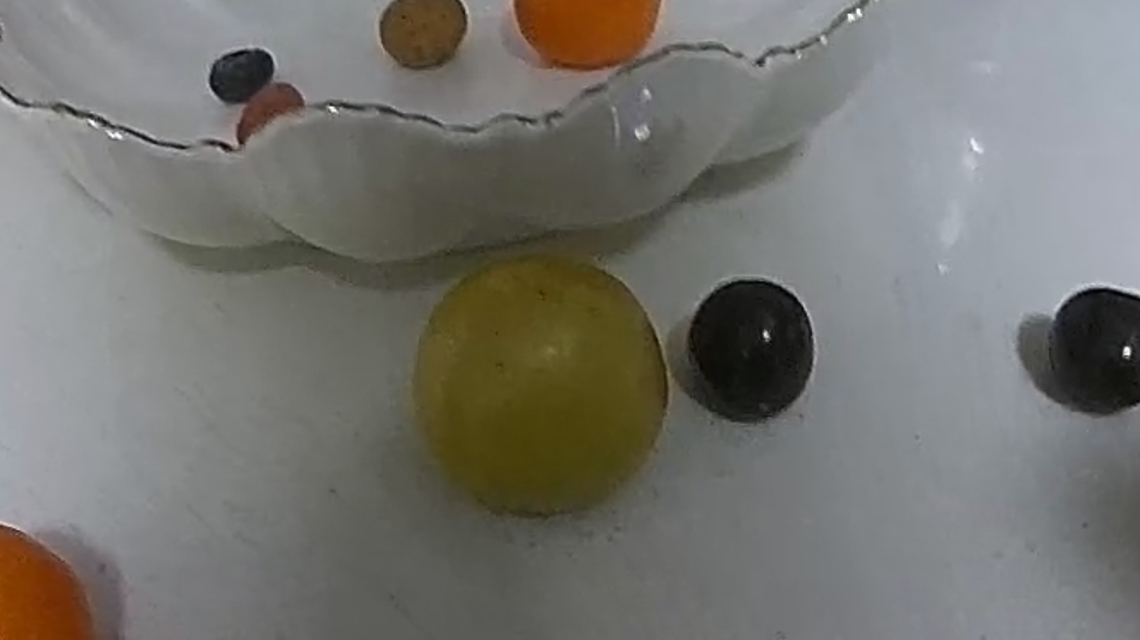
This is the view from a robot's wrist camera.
- To move the dark berry onto the spot of the big yellow-green fruit at [538, 381] by the shortest path, which way does it go in the image, left or right?
1) left
2) right
- 2
- Rotate this image 180 degrees: would the dark berry then appear lower than the big yellow-green fruit at [538, 381]?
1) no
2) yes
- 2
- If objects in the photo were listed from top to bottom, which of the dark berry or the big yellow-green fruit at [538, 381] would come earlier?
1) the dark berry
2) the big yellow-green fruit
- 1
- If you flipped this picture across its horizontal axis, on which side of the dark berry would the big yellow-green fruit at [538, 381] be: right or left?
1) right
2) left
- 1
- If you kept only the pixel columns with index above width / 2, would the part of the white scalloped bowl at [328, 196] still be visible?
1) no
2) yes
- 1
- In a depth image where larger numbers mean farther from the camera, which would have the larger value, the big yellow-green fruit at [538, 381] or the dark berry?
1) the dark berry
2) the big yellow-green fruit
- 1
